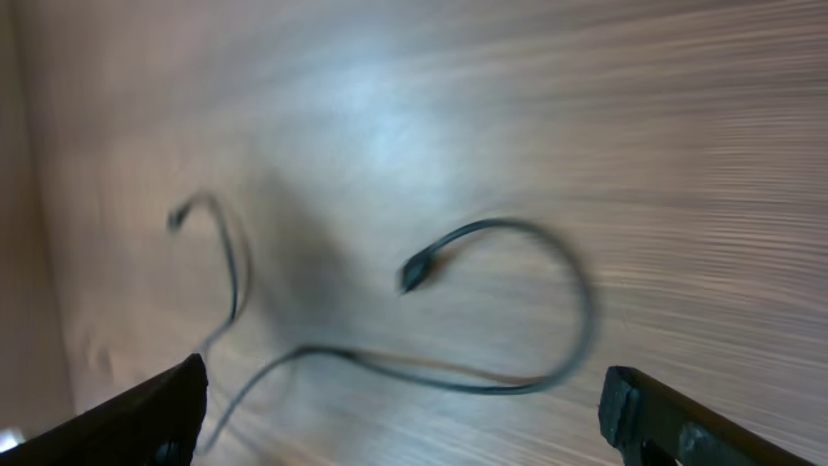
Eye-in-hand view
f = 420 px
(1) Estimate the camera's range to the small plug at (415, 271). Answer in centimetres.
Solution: 32.9 centimetres
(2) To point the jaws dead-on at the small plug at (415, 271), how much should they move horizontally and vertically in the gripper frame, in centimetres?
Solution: 0.3 centimetres to the right / 9.3 centimetres down
